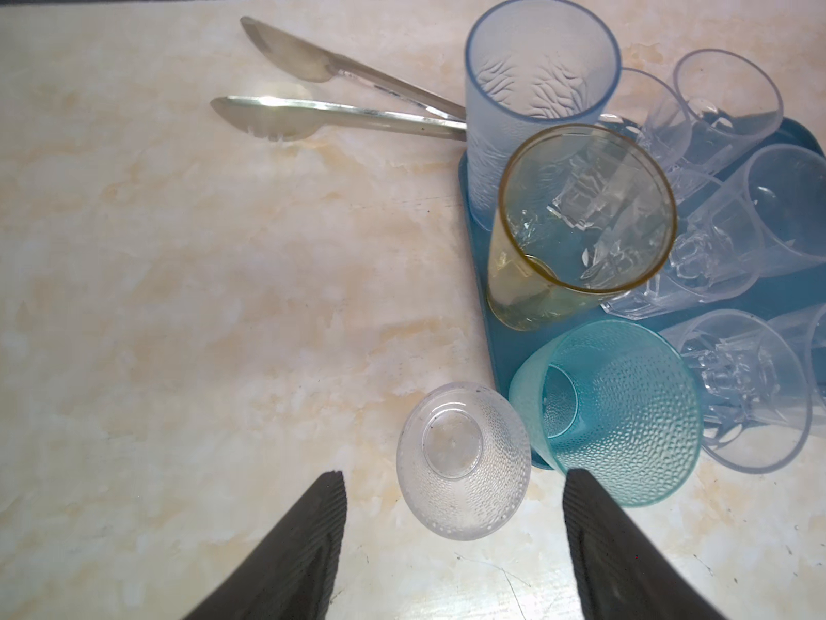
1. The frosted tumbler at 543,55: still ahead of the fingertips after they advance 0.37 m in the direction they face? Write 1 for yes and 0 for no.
0
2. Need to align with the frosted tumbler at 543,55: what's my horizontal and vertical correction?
0.059 m right and 0.117 m up should do it.
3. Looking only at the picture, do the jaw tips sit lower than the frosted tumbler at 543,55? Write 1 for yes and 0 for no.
1.
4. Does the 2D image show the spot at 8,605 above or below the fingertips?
In the 2D image, the spot at 8,605 is below the fingertips.
